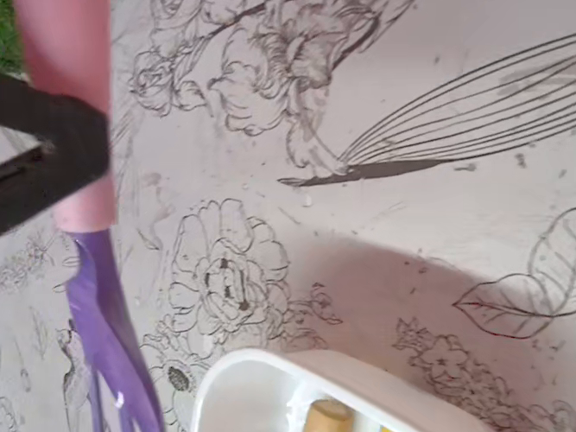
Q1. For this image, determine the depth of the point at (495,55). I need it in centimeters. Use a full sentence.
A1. The estimated depth of the point at (495,55) from the camera is 26.5 cm.

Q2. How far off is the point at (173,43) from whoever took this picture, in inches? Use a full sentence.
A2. In this image, the depth of the point at (173,43) is roughly 15.7 in.

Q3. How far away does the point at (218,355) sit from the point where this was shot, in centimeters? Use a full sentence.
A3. The point at (218,355) appears at a camera distance of 37.5 cm.

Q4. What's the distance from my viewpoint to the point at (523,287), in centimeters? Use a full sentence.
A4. The distance from the camera to the point at (523,287) is 25.7 cm.

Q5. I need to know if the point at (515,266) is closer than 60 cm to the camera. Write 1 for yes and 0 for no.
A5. 1

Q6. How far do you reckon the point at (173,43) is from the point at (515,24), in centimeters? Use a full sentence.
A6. A string stretched from the point at (173,43) to the point at (515,24) would measure 22.2 cm.

